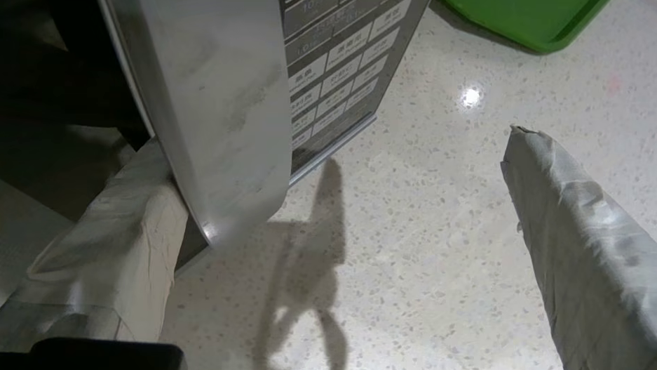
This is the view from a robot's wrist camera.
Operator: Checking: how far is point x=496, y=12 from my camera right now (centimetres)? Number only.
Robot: 35.3
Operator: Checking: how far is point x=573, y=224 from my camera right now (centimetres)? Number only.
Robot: 9.2
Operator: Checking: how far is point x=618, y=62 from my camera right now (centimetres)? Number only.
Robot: 36.8
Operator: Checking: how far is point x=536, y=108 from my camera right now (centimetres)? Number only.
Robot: 34.4
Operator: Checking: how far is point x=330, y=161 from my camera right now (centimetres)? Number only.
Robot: 31.0
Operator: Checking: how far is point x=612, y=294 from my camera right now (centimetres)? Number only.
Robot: 8.0
